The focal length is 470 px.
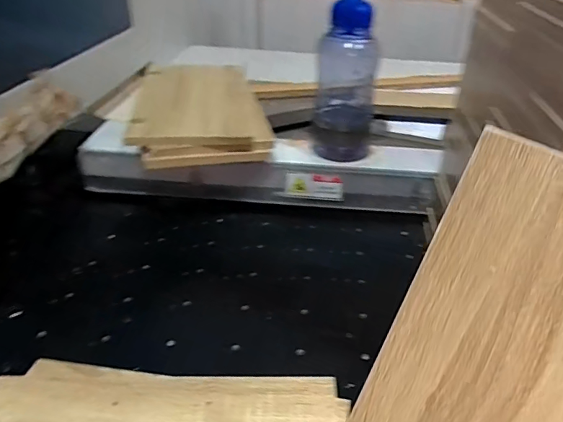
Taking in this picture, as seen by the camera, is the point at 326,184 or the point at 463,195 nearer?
the point at 463,195

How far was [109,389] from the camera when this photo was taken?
516mm

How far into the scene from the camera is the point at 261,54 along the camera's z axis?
161.9 centimetres

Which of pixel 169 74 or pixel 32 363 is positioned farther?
pixel 169 74

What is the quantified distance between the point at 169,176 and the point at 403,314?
0.665m

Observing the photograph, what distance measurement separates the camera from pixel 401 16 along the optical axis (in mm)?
2280

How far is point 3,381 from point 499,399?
522mm

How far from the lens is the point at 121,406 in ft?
1.617

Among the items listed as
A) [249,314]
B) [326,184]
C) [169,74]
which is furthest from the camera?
[169,74]

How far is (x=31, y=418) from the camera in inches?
19.18

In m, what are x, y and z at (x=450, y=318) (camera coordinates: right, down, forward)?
(0.089, 0.057, 0.239)

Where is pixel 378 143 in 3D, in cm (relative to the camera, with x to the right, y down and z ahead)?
(18.7, -12.6, 91.0)

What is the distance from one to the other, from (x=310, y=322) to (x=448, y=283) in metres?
0.423

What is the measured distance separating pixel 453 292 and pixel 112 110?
92.9 cm

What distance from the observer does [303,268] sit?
0.750 meters

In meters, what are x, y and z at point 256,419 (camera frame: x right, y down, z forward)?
(-0.025, 0.217, 0.476)

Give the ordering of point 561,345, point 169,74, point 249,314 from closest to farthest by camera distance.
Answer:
1. point 561,345
2. point 249,314
3. point 169,74

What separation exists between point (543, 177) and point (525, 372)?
0.095 meters

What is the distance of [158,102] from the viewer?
2.928 ft

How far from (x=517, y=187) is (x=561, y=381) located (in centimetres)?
9.5

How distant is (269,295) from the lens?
0.697 m

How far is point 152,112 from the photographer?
0.855m

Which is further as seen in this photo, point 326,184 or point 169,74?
point 169,74
